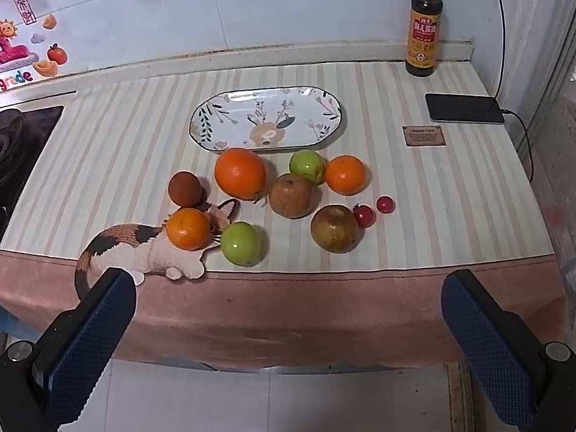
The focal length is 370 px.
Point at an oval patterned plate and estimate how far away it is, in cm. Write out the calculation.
Location: (264, 119)
Edge pixels: (189, 124), (340, 114)
Size in pixels = √((340 - 189)² + (124 - 114)²) = 151 px
Real size ≈ 27.7 cm
Depth = focal length × real size / size in pixels = 370 × 27.7 / 151 = 67.9 cm
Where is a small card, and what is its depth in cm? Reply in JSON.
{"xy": [418, 135], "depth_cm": 63.0}
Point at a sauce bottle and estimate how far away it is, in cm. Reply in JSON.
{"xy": [425, 5], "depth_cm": 61.3}
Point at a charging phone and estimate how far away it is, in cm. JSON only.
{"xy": [458, 108], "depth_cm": 65.5}
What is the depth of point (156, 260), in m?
0.526
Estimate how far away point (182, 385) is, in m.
1.062
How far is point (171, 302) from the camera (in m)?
0.482
